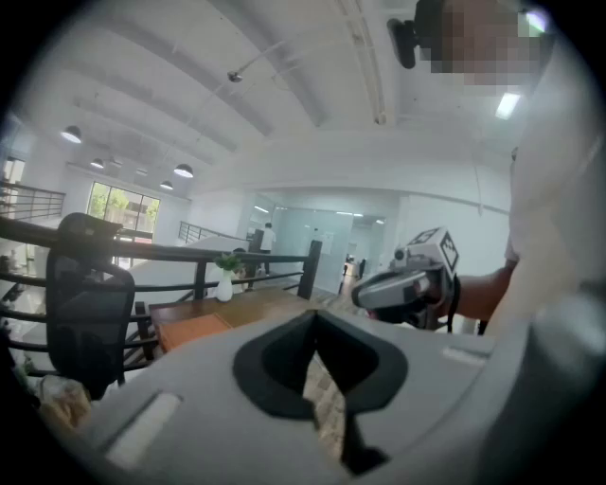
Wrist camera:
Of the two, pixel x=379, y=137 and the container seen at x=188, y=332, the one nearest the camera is the container seen at x=188, y=332.
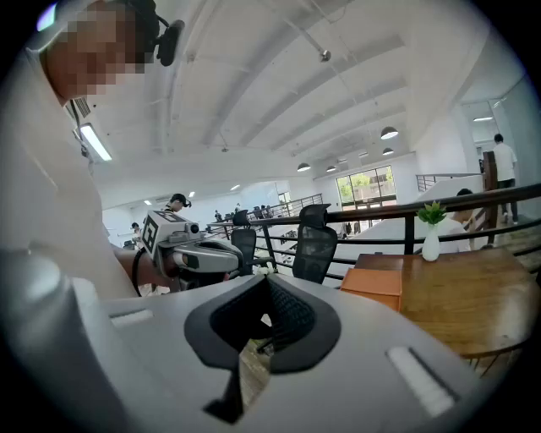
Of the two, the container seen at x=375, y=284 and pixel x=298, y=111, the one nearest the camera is the container seen at x=375, y=284.
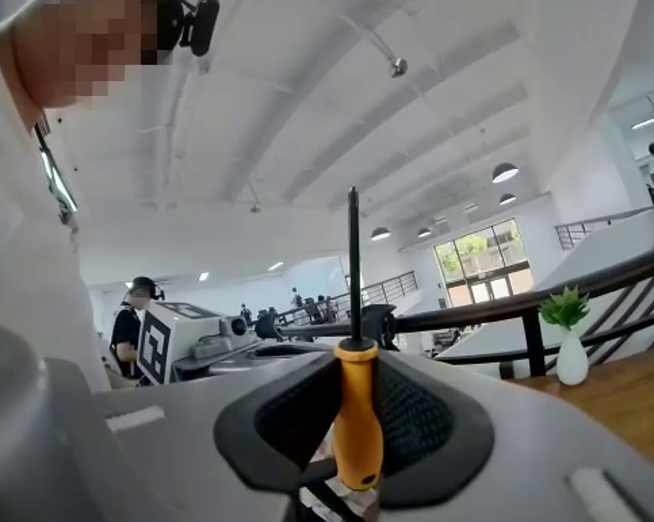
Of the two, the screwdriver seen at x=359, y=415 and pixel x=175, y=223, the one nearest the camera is the screwdriver seen at x=359, y=415.
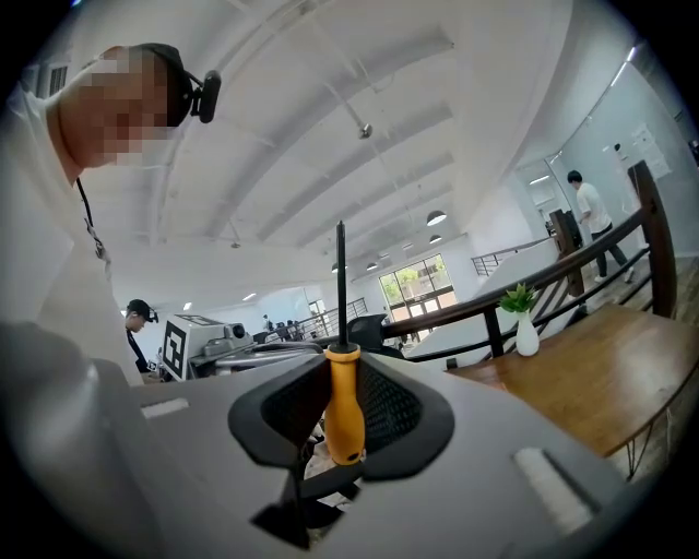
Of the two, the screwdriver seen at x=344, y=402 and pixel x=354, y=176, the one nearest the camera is the screwdriver seen at x=344, y=402.
